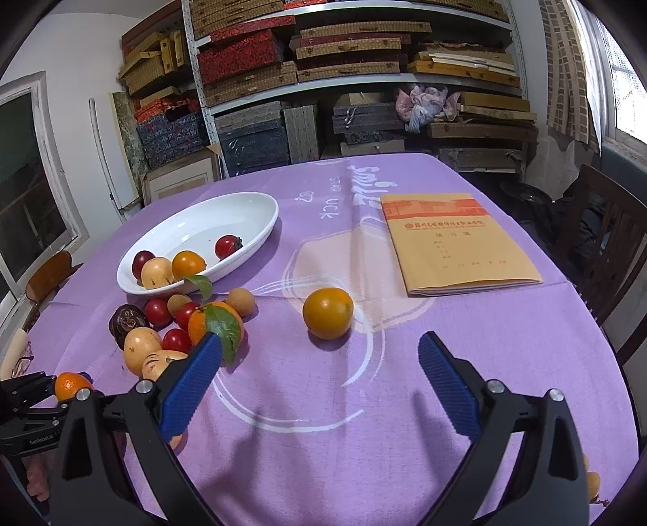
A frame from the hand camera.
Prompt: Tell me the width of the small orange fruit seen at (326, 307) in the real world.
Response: 1.4 inches.

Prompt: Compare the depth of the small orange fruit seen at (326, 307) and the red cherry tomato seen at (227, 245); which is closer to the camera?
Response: The small orange fruit.

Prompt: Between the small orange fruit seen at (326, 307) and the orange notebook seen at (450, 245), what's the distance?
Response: 6.4 inches.

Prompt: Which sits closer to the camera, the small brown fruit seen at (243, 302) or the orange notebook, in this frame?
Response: The small brown fruit.

